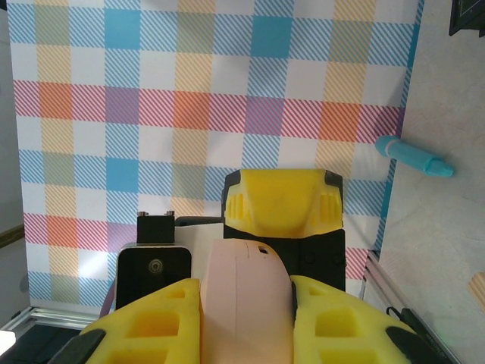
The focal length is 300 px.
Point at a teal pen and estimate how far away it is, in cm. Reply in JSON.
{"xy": [389, 145], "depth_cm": 58.7}
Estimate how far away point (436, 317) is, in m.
0.450
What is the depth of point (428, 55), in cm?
54.2
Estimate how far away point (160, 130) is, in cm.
73.5
